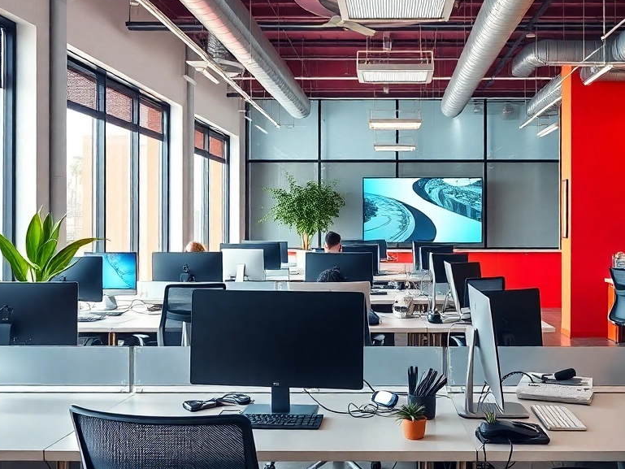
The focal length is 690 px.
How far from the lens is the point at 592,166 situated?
9.02 meters

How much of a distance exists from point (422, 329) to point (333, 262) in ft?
5.13

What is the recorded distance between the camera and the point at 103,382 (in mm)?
3237

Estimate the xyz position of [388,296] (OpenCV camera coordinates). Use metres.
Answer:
(0.73, 0.59, 6.59)

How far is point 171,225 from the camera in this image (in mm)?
10125

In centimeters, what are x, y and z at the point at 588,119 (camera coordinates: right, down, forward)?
(377, -157, 904)

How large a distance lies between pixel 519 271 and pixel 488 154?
2.32 meters

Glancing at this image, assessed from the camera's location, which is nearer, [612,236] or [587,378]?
[587,378]

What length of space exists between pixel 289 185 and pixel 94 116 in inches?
232

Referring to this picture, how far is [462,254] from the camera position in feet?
27.2

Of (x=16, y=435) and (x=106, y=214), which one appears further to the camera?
(x=106, y=214)

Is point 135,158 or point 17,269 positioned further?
point 135,158

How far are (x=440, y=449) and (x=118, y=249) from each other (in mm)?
7126

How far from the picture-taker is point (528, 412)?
266cm

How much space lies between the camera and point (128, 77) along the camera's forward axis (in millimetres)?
8296

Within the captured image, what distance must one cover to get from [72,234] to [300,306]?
205 inches

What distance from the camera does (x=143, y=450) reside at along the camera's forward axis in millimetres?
1809

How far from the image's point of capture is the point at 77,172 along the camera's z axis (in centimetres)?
749

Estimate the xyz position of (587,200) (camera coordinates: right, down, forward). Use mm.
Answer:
(3750, -467, 9062)

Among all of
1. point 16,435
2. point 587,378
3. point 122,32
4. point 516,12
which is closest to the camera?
point 16,435

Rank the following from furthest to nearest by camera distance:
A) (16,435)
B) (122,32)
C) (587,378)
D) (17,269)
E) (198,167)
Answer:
(198,167) → (122,32) → (17,269) → (587,378) → (16,435)

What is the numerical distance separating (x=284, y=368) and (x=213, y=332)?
0.31 meters

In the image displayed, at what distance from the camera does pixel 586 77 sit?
28.2 feet
